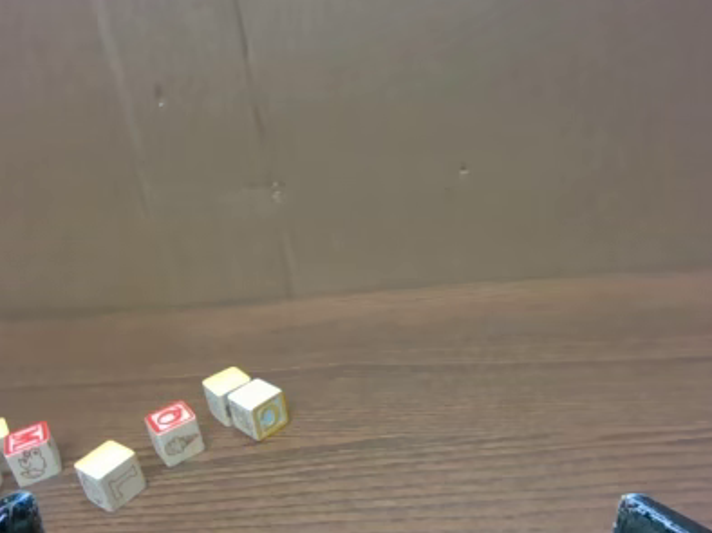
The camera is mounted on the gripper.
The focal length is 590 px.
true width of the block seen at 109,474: 4.0 cm
